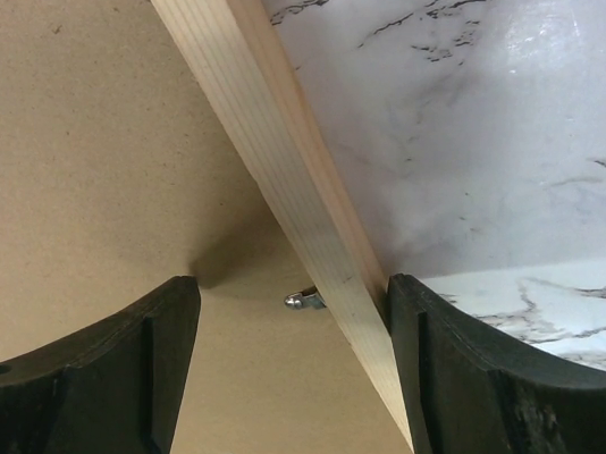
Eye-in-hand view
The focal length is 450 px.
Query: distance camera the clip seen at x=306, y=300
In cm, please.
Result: 16.2
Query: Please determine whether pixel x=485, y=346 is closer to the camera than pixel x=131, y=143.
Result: yes
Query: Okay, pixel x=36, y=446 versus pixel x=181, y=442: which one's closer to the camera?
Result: pixel x=36, y=446
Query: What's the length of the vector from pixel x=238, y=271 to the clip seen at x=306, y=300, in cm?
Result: 2.7
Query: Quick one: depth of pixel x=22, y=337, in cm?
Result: 21.5
